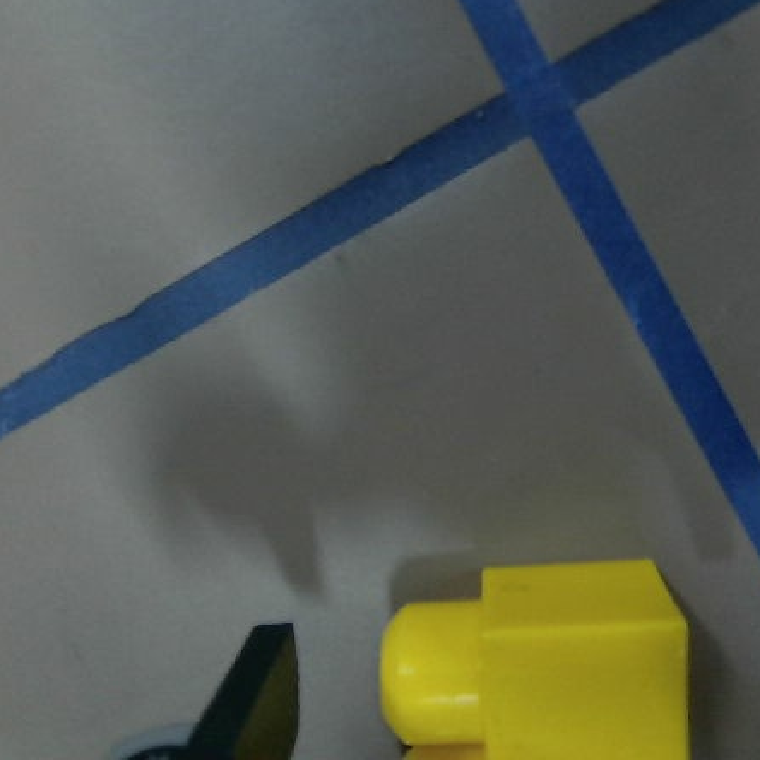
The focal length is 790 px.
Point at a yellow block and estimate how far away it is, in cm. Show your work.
Position in the image: (564, 666)
Edge pixels: (382, 660), (687, 660)
Apparent size = 687 - 382 = 305 px
True size ≈ 5.8 cm
Depth = focal length × true size / apparent size = 790 × 5.8 / 305 = 15.0 cm
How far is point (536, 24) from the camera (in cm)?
16.0
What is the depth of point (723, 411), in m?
0.17
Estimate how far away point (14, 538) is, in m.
0.17
